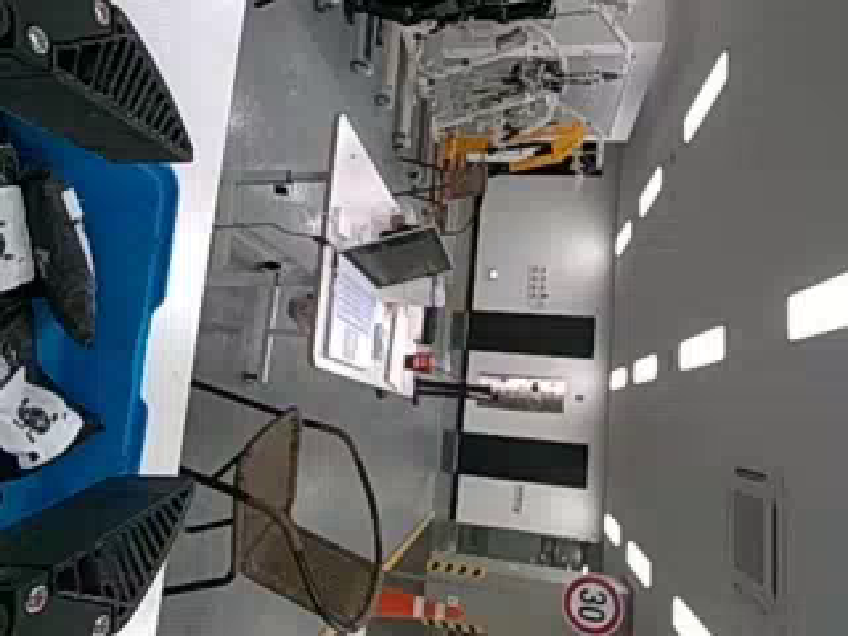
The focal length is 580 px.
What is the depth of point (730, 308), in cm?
458.5
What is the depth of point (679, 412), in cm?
567.1
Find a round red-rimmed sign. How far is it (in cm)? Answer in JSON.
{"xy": [592, 594], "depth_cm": 436.6}
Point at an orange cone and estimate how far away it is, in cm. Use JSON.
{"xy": [401, 605], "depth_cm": 446.7}
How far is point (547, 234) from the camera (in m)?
8.117
